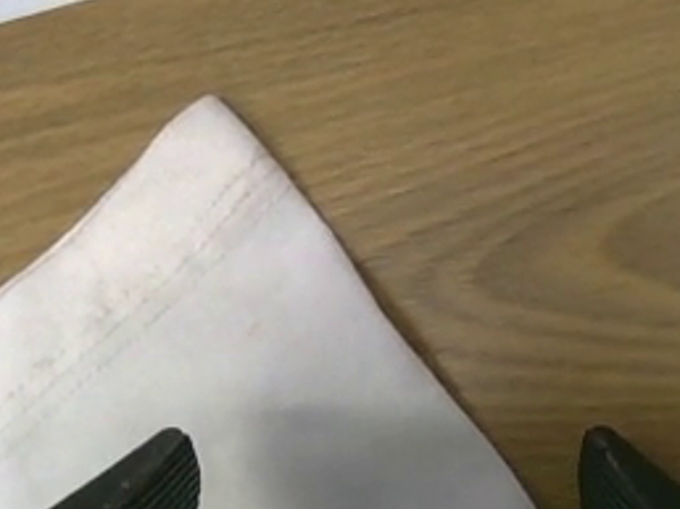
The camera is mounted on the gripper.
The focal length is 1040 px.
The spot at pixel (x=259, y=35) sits 17.8cm from the camera.
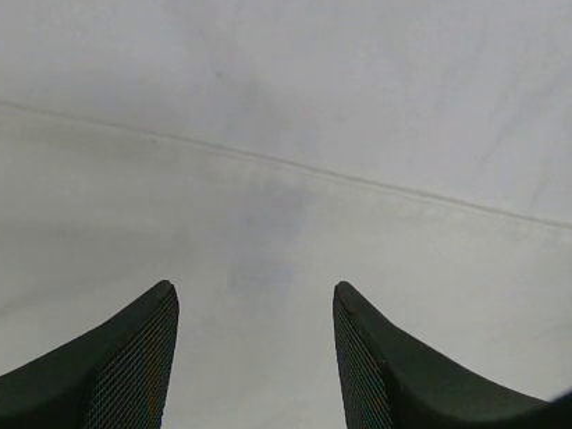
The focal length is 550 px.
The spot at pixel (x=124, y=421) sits 9.5cm from the camera.
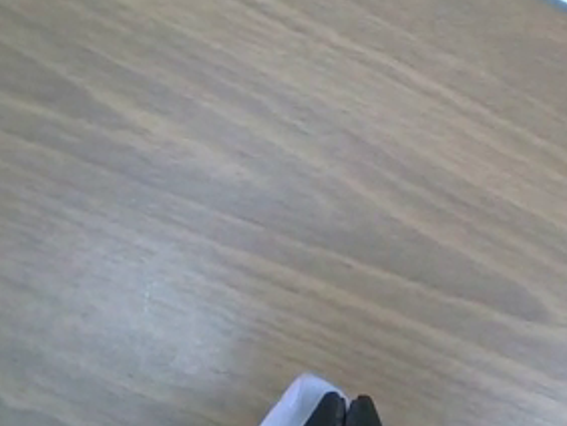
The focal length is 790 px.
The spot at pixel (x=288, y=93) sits 19.9cm from the camera.
